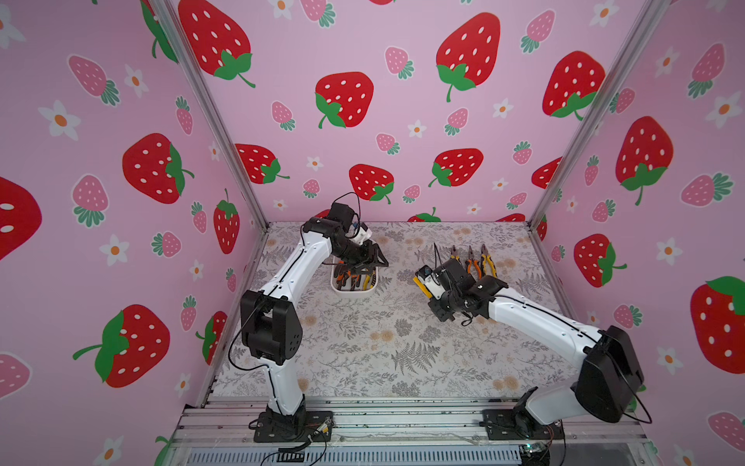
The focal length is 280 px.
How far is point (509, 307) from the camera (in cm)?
54.0
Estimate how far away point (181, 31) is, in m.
0.730
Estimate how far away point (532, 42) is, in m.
0.770
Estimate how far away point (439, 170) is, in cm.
107.9
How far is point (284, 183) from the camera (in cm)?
110.7
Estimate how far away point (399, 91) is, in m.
0.867
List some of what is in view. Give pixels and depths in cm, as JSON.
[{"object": "white plastic storage box", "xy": [340, 293], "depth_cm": 97.2}]
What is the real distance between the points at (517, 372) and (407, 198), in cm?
73.2
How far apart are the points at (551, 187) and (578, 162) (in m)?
0.130
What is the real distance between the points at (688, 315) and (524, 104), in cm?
70.2
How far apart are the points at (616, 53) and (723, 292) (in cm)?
66.4
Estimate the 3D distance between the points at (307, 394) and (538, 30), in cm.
117.8
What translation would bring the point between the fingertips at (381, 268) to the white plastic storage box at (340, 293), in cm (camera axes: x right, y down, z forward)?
-14.0, 9.5, 13.0
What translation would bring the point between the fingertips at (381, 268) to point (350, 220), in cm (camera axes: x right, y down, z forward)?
-8.0, -13.3, -9.6
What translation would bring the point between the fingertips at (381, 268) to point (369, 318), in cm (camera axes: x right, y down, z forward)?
-4.0, 17.5, 11.5
